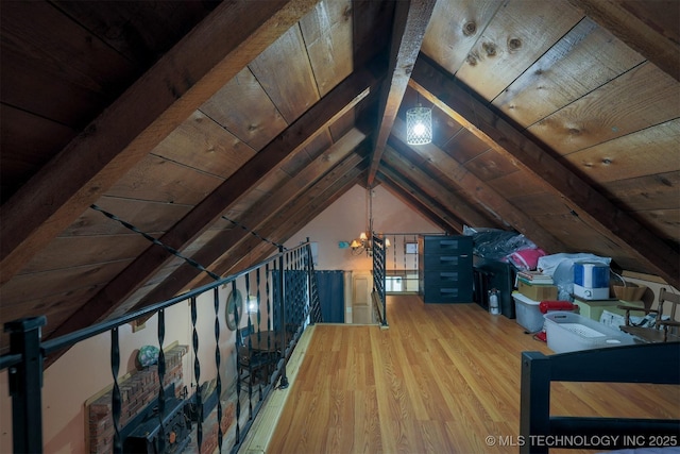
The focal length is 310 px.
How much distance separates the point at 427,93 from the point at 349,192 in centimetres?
465

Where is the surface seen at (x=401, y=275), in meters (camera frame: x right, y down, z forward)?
(1.23, 0.98, 6.26)

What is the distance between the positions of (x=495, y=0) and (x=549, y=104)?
24.5 inches

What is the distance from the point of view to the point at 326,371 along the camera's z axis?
2246 mm

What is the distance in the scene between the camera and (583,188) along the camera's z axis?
6.27 feet

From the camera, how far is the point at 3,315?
1500mm

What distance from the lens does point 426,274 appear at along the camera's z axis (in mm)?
4066

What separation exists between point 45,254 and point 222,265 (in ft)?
8.29

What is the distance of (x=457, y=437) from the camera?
158 centimetres

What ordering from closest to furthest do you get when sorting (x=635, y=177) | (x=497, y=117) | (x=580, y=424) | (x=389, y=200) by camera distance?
(x=580, y=424), (x=635, y=177), (x=497, y=117), (x=389, y=200)

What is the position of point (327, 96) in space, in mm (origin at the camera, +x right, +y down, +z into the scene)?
(-75, -807, 1924)

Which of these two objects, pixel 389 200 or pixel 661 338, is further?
pixel 389 200

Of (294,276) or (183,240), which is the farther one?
(294,276)

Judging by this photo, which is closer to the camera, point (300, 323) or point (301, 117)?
point (301, 117)

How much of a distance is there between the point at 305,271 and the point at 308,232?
3.68 m

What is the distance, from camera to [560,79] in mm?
1405

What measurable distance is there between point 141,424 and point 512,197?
414 centimetres

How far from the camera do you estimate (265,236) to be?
402cm

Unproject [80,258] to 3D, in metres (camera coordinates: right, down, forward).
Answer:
(-1.28, 0.16, 1.54)

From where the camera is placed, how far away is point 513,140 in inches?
75.0

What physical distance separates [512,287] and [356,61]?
2919 millimetres

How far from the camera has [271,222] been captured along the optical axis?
3.87 metres

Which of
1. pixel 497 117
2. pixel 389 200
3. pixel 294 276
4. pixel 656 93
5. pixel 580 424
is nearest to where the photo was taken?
pixel 580 424
